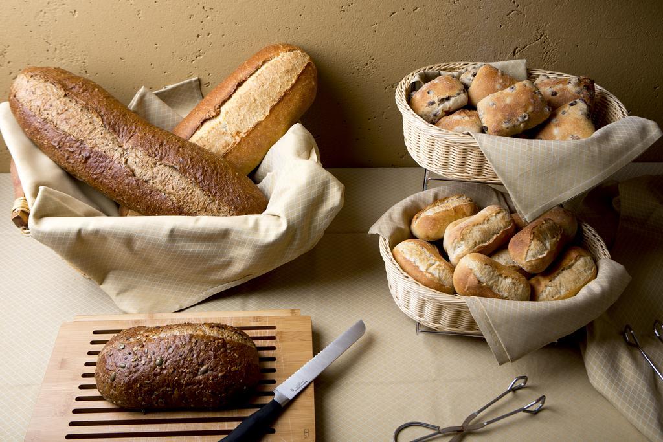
* **the point at (515, 46) distance to camera:** 1.68 m
* **the point at (479, 367) distance from lens:** 1.40 m
* **the cream cloth napkin in basket located at (514, 315) camera distance:** 1.28 m
* **distance the cream cloth napkin in basket located at (514, 315) to the round wicker basket located at (465, 147):** 0.27 m
* **distance camera to the point at (232, 4):** 1.64 m
